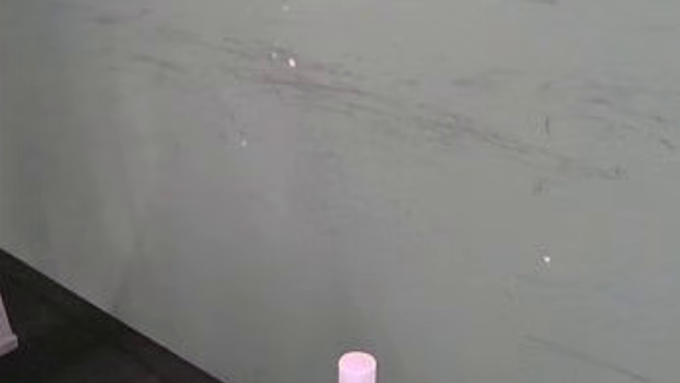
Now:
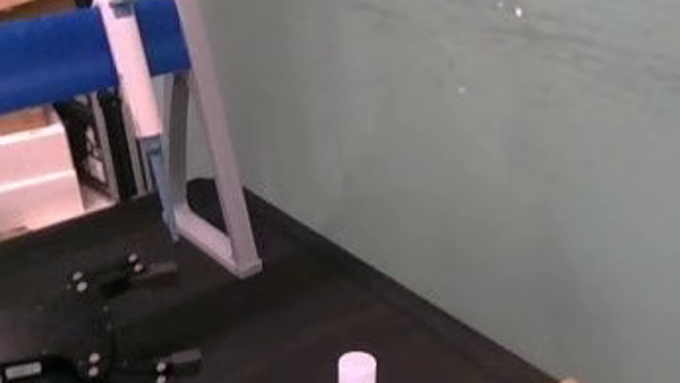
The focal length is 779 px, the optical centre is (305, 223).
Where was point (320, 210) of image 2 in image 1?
[112, 272]
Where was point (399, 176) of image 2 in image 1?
[188, 234]
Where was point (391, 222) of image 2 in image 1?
[183, 282]
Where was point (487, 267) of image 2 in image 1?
[281, 324]
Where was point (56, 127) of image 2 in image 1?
out of view
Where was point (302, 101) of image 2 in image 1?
[86, 158]
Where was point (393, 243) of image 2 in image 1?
[187, 304]
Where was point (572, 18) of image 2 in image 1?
[342, 69]
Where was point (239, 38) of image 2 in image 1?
[17, 92]
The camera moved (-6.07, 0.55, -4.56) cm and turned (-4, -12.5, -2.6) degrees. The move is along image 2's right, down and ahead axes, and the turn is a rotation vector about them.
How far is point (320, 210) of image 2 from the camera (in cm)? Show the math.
Same point in image 1: (112, 272)
Lens distortion: small
With the camera's turn undone = (112, 272) rotated by (4, 12.5, 2.6) degrees = (285, 212)
Disparity in x = 285 - 320 = -35 px
Pixels from centre = 285 - 305 = -20 px
Depth = (focal length * move right - pixels from centre * move ahead) / disparity = (779 * (-6.07) - (-20) * (-4.56)) / (-35) = (-4728.53 - 91.2) / (-35) = -4819.73 / (-35) = 137.7 cm
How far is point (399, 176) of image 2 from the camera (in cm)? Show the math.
Same point in image 1: (188, 234)
Lens distortion: small
With the camera's turn undone = (188, 234) rotated by (4, 12.5, 2.6) degrees = (360, 178)
Disparity in x = 360 - 399 = -39 px
Pixels from centre = 360 - 305 = 55 px
Depth = (focal length * move right - pixels from centre * move ahead) / disparity = (779 * (-6.07) - 55 * (-4.56)) / (-39) = (-4728.53 - (-250.8)) / (-39) = -4477.73 / (-39) = 114.8 cm
